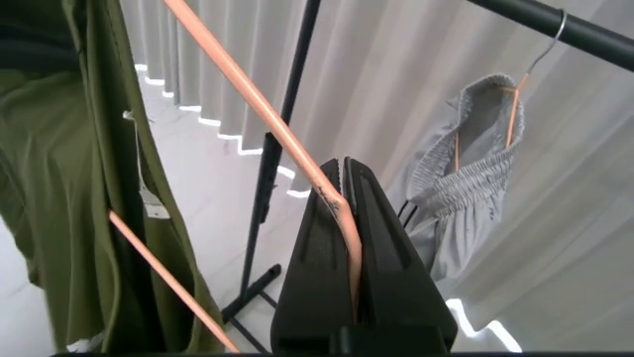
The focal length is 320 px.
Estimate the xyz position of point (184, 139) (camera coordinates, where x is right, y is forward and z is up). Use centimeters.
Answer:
(-68.6, 168.0, 21.0)

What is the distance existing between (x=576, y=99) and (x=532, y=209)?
359 mm

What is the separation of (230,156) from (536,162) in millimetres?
1341

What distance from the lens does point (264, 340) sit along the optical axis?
3.520 ft

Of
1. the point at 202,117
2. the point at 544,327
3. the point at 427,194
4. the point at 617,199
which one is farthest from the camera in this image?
the point at 202,117

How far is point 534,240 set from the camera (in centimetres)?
104.5

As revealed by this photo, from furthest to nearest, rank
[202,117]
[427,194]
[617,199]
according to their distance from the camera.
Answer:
[202,117] > [617,199] > [427,194]

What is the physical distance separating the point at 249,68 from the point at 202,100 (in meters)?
0.450

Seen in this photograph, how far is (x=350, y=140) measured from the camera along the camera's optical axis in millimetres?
1331

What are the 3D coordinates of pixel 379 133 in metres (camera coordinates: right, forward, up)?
(0.255, 1.235, 0.177)

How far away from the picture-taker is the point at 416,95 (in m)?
1.083

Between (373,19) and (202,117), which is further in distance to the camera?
(202,117)

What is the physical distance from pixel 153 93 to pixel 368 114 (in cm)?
136.0

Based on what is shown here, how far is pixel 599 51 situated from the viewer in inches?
12.89

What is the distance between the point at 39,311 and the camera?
3.105 feet

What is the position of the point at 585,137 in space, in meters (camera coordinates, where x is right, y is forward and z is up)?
(0.734, 0.841, 0.112)

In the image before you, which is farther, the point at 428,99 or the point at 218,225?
the point at 218,225

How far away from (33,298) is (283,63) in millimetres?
1200

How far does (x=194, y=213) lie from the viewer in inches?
54.05

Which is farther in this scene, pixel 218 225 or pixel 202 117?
pixel 202 117

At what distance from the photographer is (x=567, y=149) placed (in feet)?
2.879

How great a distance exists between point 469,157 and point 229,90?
138.0 cm

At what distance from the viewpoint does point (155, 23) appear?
5.558 feet
